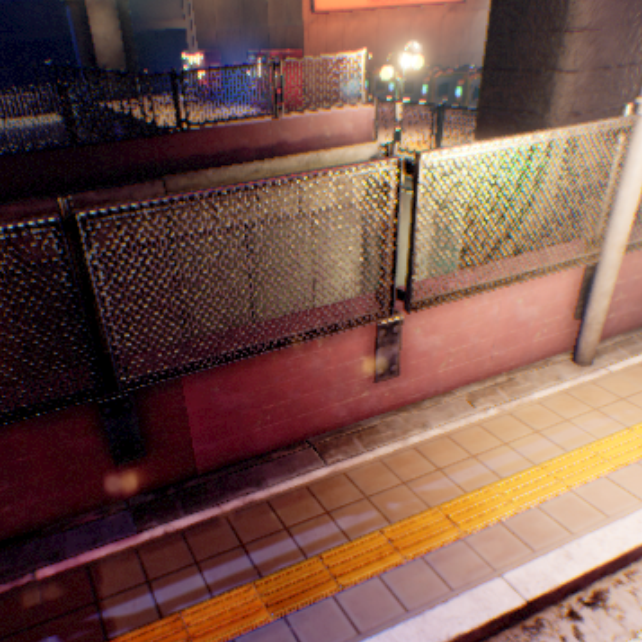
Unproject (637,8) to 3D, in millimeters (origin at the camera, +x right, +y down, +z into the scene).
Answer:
(3279, -3189, 7078)

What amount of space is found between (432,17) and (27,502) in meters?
26.1

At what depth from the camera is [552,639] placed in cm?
343

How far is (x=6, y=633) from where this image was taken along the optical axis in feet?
10.4

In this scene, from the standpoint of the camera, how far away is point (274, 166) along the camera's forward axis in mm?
15192

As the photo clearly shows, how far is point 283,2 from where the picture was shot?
23.9 m

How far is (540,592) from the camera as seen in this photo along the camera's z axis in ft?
11.6

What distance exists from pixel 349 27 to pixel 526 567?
2370 centimetres

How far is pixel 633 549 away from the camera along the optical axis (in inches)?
153

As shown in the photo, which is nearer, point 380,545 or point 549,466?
point 380,545

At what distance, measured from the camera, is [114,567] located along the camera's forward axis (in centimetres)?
366

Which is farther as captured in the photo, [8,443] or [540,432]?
[540,432]

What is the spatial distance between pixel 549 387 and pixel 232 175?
1081 cm

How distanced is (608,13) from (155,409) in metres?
6.26

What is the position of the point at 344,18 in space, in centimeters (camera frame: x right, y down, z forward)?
(68, -1089, 2371)

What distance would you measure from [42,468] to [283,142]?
1293cm

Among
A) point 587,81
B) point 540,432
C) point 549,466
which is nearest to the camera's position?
point 549,466

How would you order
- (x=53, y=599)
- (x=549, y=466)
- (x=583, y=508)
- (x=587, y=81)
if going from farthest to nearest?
(x=587, y=81)
(x=549, y=466)
(x=583, y=508)
(x=53, y=599)

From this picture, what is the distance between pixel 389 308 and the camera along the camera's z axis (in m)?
4.62

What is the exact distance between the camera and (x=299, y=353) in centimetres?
457

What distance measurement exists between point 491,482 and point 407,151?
40.5 ft

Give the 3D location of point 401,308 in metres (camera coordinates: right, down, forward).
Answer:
(0.66, -0.06, 5.02)

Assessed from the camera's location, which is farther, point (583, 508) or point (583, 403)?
point (583, 403)
